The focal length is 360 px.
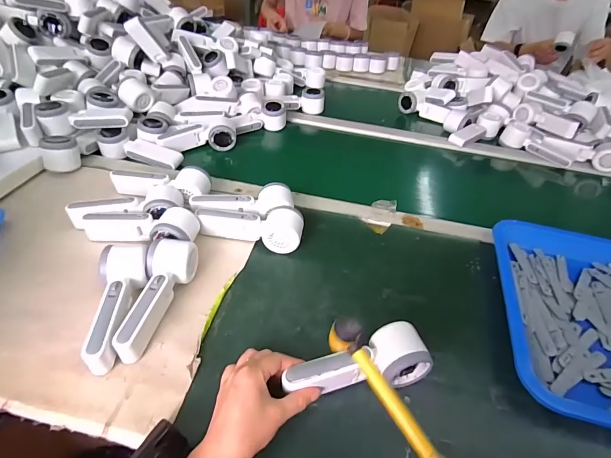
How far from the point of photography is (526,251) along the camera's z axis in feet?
1.964

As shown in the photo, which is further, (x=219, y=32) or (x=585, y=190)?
(x=219, y=32)

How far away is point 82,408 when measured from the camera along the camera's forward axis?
37.6 centimetres

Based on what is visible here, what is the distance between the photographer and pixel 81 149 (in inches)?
27.38

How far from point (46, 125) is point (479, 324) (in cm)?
81.7

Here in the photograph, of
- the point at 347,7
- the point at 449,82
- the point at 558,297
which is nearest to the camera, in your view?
the point at 558,297

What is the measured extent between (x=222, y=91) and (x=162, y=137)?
8.25 inches

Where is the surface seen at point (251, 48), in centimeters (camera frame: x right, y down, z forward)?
(-14.5, -49.0, 97.6)

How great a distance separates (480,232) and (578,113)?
1.770 feet

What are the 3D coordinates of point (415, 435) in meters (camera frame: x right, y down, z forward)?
(0.090, 0.169, 0.293)

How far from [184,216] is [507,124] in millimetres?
829

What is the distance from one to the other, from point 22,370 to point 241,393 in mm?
266

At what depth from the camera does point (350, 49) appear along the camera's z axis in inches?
54.20

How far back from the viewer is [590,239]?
0.634 metres

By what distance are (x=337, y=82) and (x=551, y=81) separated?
0.658 m

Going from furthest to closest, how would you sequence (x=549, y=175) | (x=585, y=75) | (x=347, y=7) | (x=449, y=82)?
(x=347, y=7) → (x=585, y=75) → (x=449, y=82) → (x=549, y=175)

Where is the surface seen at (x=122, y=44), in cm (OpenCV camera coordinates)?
(-43.5, -44.0, 85.5)

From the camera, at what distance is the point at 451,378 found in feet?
1.418

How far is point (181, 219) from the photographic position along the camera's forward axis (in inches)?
21.07

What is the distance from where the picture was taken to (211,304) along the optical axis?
0.485 metres

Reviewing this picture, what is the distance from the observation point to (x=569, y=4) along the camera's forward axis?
4.898 ft

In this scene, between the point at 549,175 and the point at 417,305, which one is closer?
the point at 417,305

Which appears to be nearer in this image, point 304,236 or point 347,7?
point 304,236
